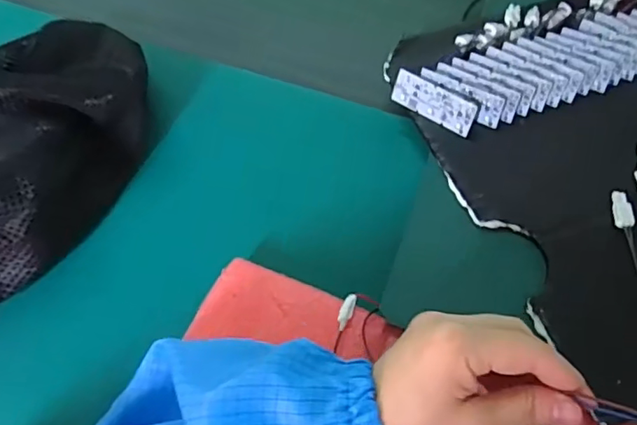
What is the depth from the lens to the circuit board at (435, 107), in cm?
40.4
